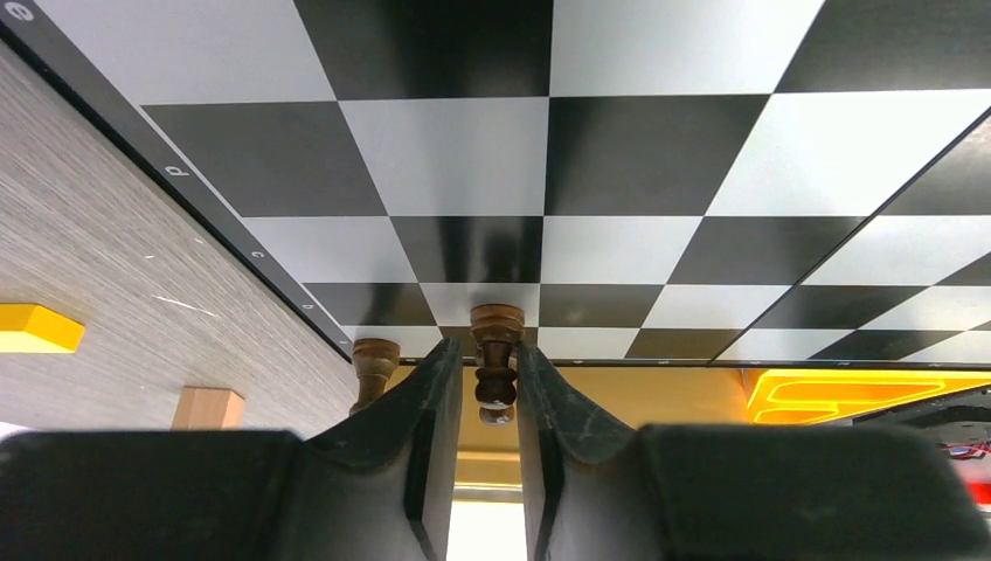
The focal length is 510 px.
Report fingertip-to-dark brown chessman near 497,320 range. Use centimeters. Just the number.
1.0
